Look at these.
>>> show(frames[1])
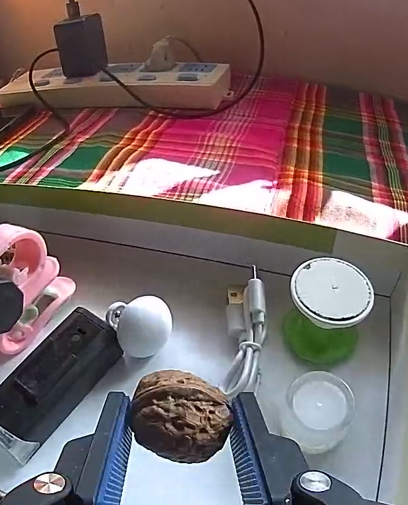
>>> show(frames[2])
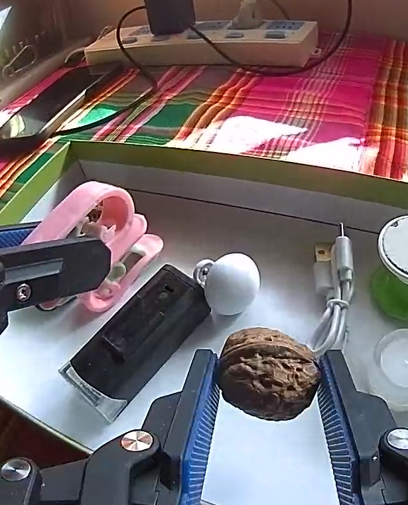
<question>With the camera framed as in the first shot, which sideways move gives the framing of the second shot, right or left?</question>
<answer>left</answer>
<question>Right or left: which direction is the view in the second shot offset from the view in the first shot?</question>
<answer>left</answer>
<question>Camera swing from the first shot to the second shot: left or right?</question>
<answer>left</answer>
